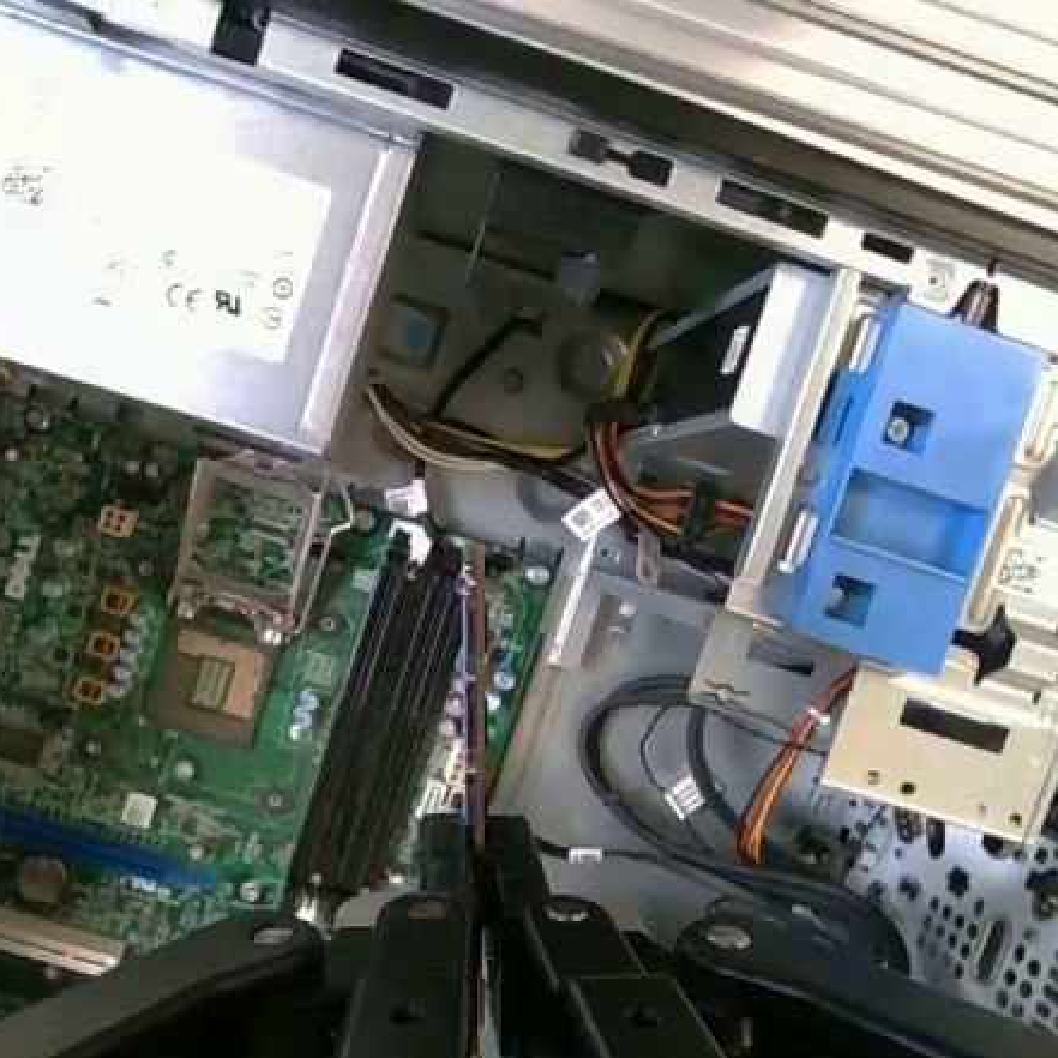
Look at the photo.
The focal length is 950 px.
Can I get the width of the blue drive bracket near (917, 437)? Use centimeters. That'd be about 4 cm.
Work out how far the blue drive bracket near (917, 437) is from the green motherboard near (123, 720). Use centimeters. It's about 29 cm.
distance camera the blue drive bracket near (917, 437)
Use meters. I'd estimate 0.23 m.
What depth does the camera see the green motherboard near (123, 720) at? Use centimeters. Its depth is about 38 cm.
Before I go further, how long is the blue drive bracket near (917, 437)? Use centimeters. Estimated 8 cm.
